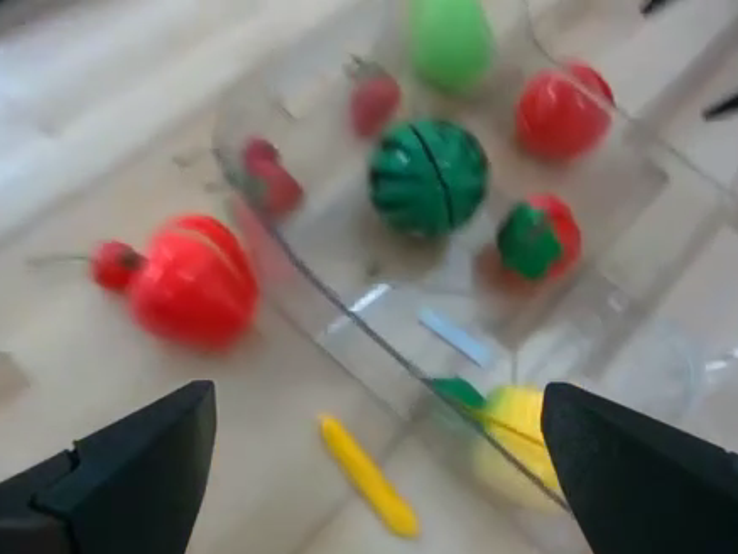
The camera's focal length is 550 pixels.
Reading the photo row by row from the bottom, which of the yellow stick near (369,478) or the red tomato near (193,277) would you reach first?
the yellow stick

If the red tomato near (193,277) and the striped green melon near (429,174) are sorted by x with reverse=False, which ends up last, the red tomato near (193,277) or the striped green melon near (429,174)?
the striped green melon

Which direction should a lid resting on the yellow stick near (369,478) be shifted in the image to cover the red tomato near (193,277) instead, right or left?
left

